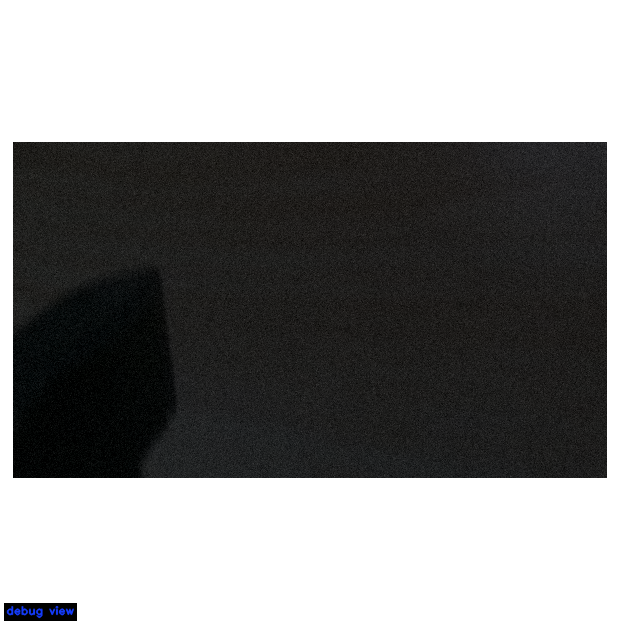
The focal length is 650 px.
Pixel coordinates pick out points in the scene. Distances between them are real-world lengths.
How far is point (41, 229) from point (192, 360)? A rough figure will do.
Around 58 mm.
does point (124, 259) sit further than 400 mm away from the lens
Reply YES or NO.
NO.
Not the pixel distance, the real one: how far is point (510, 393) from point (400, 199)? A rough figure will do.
Around 60 mm.
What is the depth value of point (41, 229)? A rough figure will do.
Around 173 mm.
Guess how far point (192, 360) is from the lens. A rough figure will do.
Around 146 mm.
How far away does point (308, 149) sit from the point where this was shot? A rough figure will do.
Around 180 mm.
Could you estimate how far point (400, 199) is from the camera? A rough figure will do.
Around 166 mm.
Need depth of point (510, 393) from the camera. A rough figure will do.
Around 132 mm.
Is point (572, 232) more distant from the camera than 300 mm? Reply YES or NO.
NO.
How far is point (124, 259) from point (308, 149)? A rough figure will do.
Around 56 mm.
